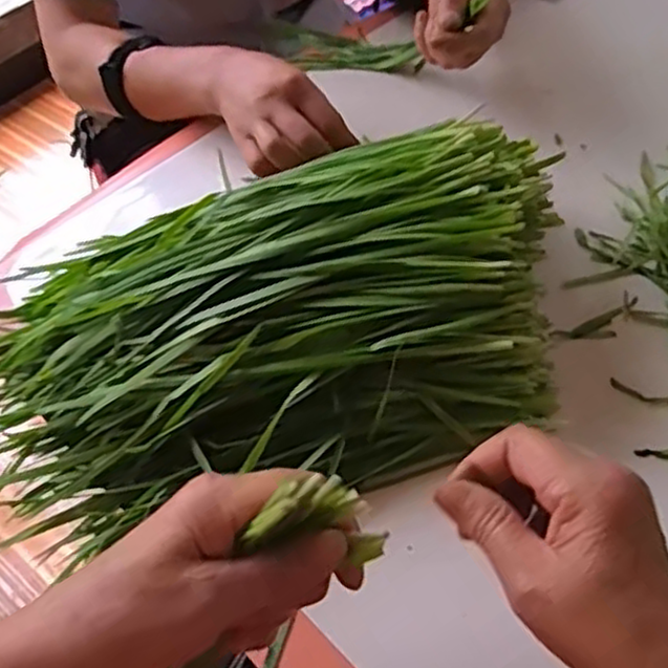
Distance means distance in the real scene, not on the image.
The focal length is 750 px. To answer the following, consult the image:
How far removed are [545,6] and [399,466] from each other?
0.505 m

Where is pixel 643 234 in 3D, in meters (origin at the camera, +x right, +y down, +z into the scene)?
(0.213, -0.068, 0.507)

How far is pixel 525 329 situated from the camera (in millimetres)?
411

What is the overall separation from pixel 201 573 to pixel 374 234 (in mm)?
218

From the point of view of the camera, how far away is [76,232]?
1.957 ft

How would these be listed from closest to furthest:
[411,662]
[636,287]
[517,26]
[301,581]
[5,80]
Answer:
[301,581]
[411,662]
[636,287]
[517,26]
[5,80]

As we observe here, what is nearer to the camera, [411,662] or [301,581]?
[301,581]

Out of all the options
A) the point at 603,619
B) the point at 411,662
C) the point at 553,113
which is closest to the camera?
the point at 603,619

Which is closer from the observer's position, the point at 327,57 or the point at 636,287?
the point at 636,287

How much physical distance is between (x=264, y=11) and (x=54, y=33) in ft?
0.783

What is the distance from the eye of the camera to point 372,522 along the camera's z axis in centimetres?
41.1

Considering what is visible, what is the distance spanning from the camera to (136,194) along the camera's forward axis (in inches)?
24.34

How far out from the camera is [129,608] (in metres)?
0.266

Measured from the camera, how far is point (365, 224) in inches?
16.68

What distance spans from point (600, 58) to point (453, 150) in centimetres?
31.1

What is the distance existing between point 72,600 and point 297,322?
7.63 inches

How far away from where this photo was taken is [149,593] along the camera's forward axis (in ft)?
0.878

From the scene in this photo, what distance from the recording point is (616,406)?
0.437m

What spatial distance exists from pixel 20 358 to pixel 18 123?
169.7cm

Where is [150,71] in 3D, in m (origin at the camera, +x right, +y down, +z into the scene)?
(-0.146, -0.210, 0.618)

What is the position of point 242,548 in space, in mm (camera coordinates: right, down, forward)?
(-34, 82, 285)

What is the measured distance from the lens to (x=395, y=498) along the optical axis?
1.377 ft

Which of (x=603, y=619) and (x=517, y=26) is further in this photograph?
(x=517, y=26)
